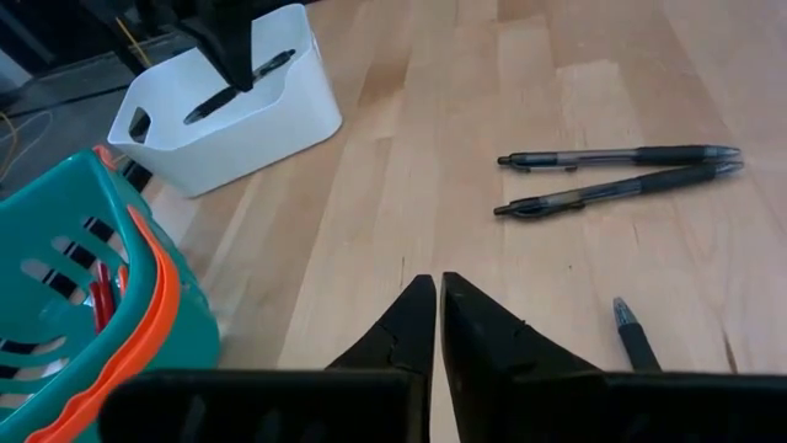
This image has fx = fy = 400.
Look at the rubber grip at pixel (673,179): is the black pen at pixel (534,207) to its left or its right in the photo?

left

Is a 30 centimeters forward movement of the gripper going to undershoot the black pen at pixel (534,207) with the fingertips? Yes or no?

no

